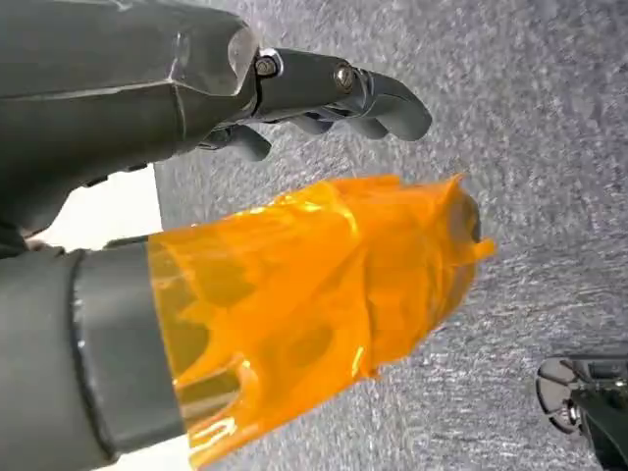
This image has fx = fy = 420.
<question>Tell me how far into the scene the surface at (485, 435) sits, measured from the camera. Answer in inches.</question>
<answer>23.7 inches</answer>
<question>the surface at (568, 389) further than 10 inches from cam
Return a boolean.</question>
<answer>True</answer>
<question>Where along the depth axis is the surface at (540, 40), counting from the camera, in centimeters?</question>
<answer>52.0 centimeters</answer>
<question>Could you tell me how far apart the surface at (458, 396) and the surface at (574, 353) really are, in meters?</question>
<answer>0.185 meters</answer>
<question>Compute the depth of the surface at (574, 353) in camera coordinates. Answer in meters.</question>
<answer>0.510 meters</answer>
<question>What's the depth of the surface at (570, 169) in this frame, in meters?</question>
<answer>0.503 meters</answer>
